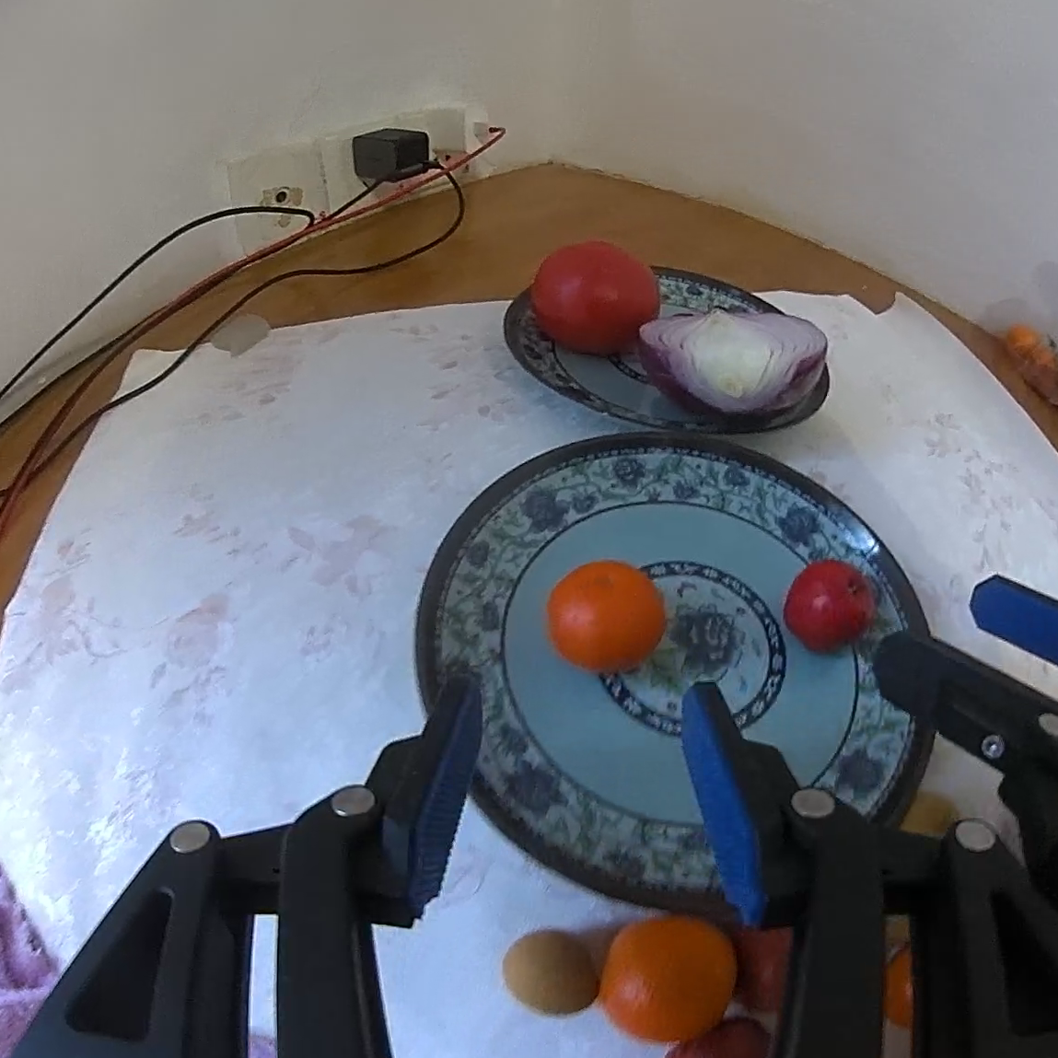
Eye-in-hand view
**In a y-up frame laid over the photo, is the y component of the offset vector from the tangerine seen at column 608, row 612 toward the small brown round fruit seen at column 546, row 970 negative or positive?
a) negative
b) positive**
a)

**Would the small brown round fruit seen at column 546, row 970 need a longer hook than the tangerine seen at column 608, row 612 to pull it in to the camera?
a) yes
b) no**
b)

